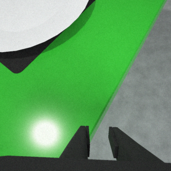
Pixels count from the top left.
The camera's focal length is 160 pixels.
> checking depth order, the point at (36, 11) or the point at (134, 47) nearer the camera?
point at (134, 47)
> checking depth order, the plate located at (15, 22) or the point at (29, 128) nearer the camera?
point at (29, 128)
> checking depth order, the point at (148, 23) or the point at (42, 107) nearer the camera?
point at (42, 107)
